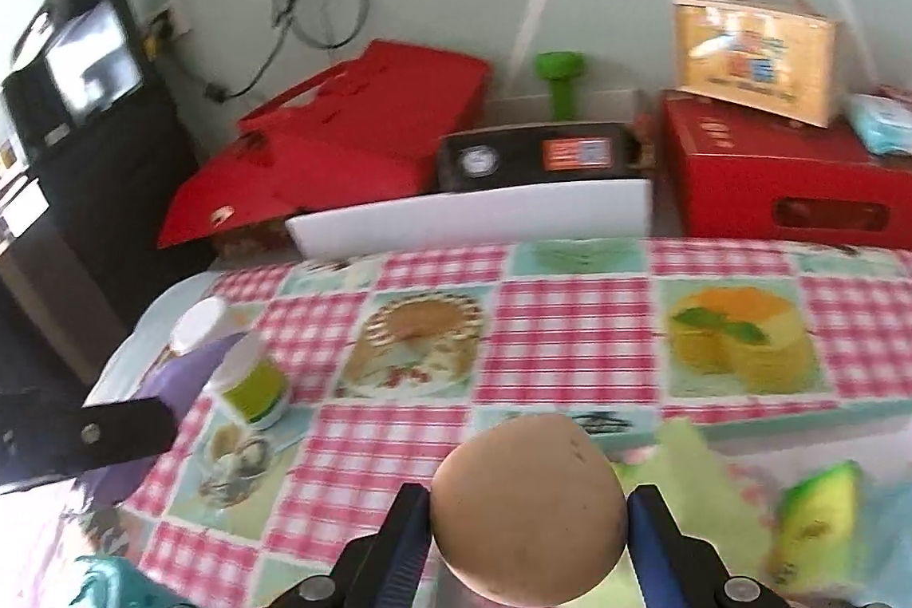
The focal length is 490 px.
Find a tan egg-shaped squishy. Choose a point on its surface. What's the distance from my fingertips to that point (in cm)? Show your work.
Where the fingertips would meet: at (527, 501), depth ≈ 12.9 cm
Tan egg-shaped squishy: at (531, 511), depth ≈ 10.8 cm
Ahead = object depth - fingertip depth = 10.8 - 12.9 = -2.1 cm
Right of the fingertips ≈ 0.1 cm
Down from the fingertips ≈ -0.4 cm
Distance = √(ahead² + right² + down²) = √((-2.1)² + 0.1² + (-0.4)²) = 2.1 cm
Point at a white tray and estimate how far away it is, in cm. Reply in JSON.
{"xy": [906, 443], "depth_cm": 24.0}
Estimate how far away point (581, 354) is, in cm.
34.3
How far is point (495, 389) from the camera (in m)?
0.335
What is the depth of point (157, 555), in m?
0.281
